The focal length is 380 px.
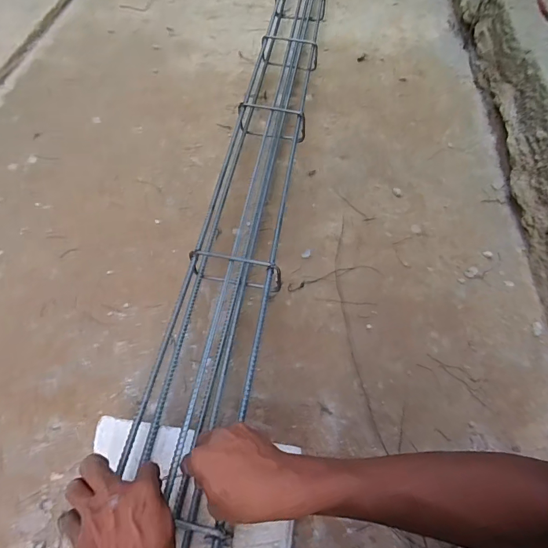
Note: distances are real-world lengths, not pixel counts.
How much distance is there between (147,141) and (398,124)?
0.63m

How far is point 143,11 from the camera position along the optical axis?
118.5 centimetres

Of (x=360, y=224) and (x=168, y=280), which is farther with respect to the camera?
(x=360, y=224)

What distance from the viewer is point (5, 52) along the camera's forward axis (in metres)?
1.05

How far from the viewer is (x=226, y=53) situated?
3.488 feet

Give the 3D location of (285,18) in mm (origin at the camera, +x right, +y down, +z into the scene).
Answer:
(35, -763, 1099)

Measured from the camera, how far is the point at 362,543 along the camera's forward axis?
1.690 feet

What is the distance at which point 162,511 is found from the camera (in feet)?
1.11

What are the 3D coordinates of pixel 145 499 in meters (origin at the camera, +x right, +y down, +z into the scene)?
(-0.109, 0.191, 0.341)

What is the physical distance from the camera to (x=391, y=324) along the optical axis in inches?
26.04

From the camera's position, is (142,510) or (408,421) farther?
(408,421)

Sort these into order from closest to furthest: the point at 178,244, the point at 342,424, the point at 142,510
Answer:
1. the point at 142,510
2. the point at 342,424
3. the point at 178,244

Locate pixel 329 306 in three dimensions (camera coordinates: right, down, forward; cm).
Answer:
(10.1, 5.8, 68.9)

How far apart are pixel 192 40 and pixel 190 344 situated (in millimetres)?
921

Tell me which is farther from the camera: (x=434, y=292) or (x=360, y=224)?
(x=360, y=224)

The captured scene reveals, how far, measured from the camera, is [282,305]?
700mm

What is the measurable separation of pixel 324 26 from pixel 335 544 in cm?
133.9

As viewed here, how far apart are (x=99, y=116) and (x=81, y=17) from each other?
0.50 m

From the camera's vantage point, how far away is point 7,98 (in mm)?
944

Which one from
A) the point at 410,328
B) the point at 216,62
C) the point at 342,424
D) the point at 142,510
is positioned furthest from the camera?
the point at 216,62

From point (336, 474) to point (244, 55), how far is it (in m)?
1.09

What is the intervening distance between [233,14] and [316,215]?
823 mm

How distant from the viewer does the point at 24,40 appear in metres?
1.10
